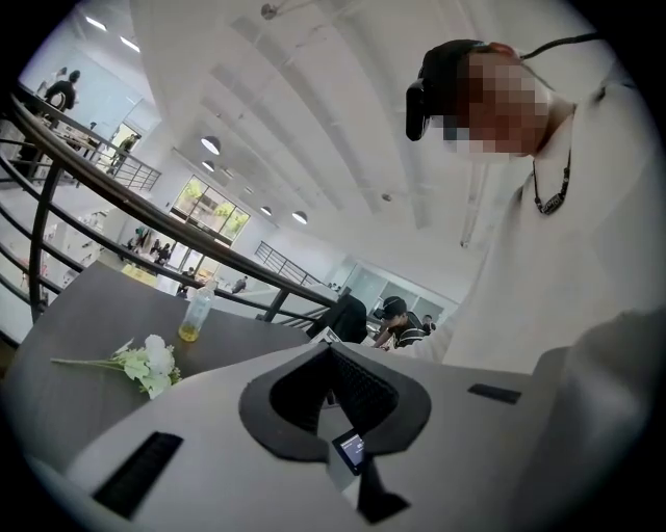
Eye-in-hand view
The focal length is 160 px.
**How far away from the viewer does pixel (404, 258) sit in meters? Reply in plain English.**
Estimated at 3.51m.

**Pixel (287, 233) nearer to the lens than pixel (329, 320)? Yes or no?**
no

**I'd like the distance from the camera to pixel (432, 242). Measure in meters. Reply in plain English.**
Pixel (432, 242) sits about 3.23m away.

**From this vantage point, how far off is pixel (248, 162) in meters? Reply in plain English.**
Around 4.20m.

